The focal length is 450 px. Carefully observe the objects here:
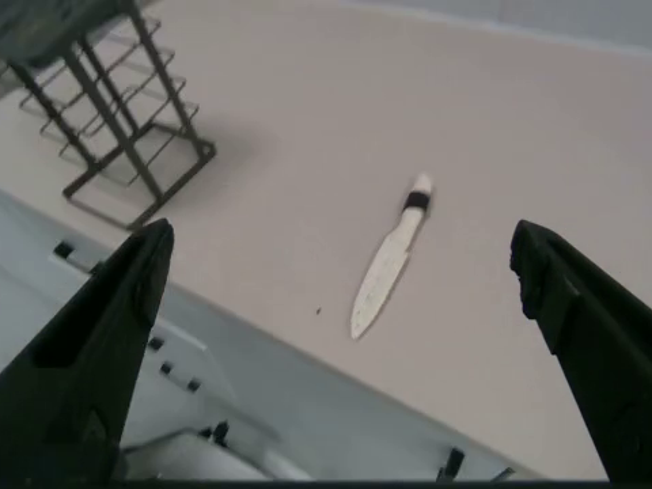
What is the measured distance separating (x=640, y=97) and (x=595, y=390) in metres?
0.506

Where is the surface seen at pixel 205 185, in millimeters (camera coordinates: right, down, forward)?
(-124, -61, 453)

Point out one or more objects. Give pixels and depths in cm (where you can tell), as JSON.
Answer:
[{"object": "rack", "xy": [99, 95]}, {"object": "knife", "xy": [393, 257], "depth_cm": 38.2}]

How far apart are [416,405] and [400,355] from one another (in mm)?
38

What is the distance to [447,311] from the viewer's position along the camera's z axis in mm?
359

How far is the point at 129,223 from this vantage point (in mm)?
437

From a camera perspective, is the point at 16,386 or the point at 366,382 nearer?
the point at 16,386

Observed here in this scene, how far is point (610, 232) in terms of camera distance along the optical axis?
384mm

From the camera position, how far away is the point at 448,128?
46.6cm

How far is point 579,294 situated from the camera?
93 millimetres

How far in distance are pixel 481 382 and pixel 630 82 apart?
1.254ft

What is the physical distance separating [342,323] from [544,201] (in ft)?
0.707

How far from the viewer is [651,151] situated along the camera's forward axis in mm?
429

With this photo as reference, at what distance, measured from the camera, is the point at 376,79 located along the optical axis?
20.49 inches

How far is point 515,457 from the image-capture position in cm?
31.4

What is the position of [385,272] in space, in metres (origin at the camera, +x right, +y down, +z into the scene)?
(0.049, 0.023, 0.376)

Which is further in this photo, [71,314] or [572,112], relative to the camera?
[572,112]

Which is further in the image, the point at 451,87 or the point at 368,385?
the point at 451,87
